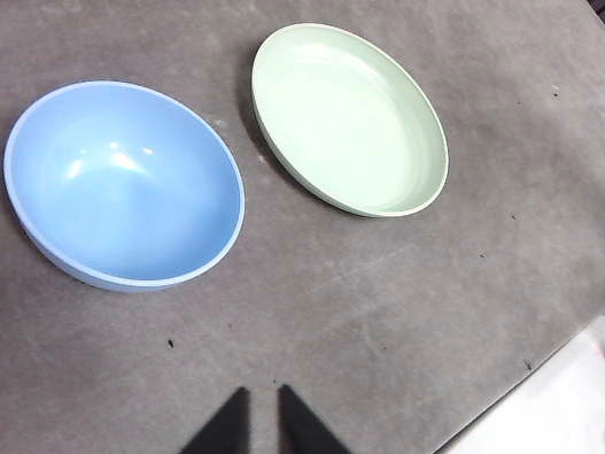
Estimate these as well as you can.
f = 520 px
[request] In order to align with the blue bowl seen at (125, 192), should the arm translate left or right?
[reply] Left
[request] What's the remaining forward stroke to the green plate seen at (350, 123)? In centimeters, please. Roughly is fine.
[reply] 39 cm
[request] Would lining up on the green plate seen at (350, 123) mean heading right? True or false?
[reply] True
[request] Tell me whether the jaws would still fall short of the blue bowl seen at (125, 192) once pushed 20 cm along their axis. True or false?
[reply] True
